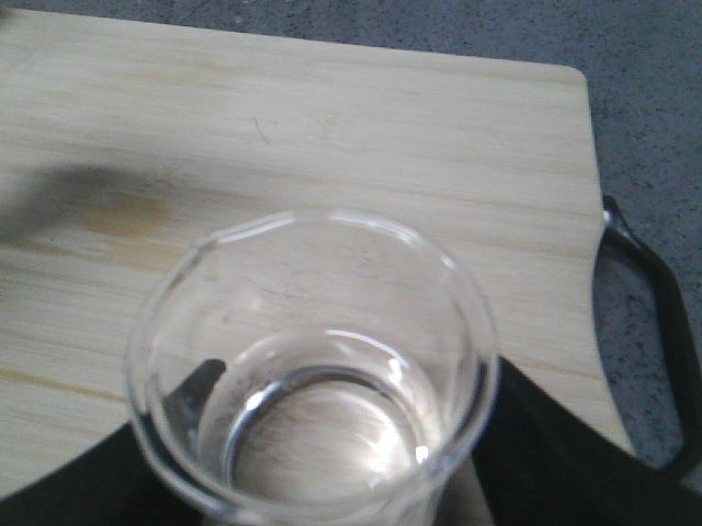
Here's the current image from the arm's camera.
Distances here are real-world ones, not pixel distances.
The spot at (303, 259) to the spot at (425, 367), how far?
0.059 metres

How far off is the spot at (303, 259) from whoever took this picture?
0.158 metres

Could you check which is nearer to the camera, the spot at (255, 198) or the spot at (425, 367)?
the spot at (425, 367)

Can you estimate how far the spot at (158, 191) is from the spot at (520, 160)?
0.123 metres

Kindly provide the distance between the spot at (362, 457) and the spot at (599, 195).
0.118 metres

